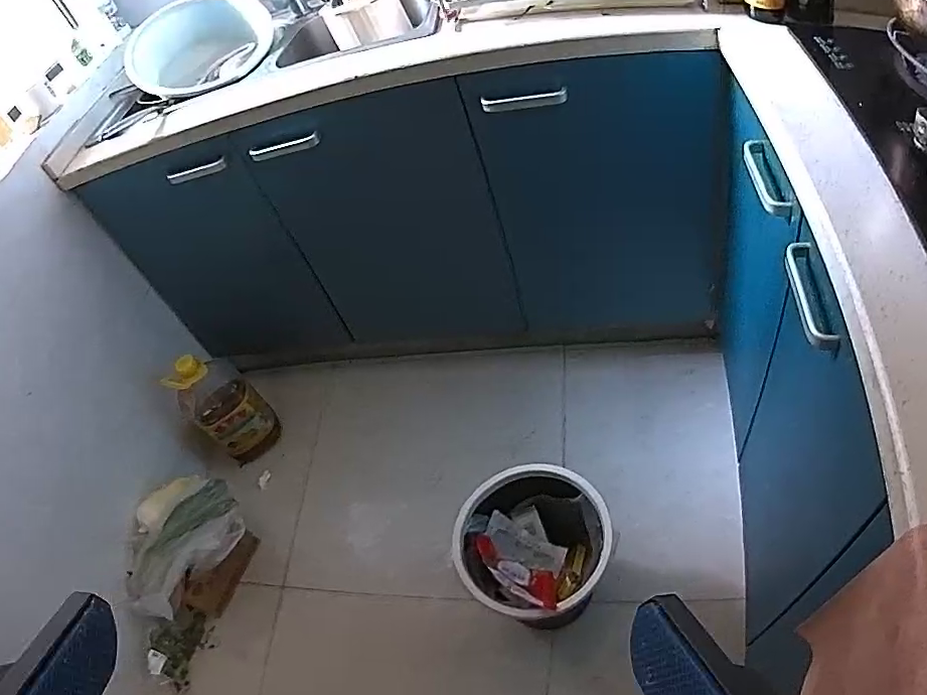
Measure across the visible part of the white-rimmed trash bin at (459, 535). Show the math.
Physical size ≈ 25.1 cm
Edge pixels: (500, 613), (566, 468)
Size in pixels = √((566 - 500)² + (613 - 468)²) = 159 px
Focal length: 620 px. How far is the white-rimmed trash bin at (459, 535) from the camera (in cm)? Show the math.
Distance from the camera = focal length · physical size / size in pixels = 620 · 25.1 / 159 = 97.9 cm
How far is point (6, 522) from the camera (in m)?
0.949
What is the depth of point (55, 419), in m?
1.083
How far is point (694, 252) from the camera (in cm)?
101.2
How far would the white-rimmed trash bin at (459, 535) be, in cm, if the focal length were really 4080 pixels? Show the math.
Distance from the camera = focal length · physical size / size in pixels = 4080 · 25.1 / 159 = 644.1 cm
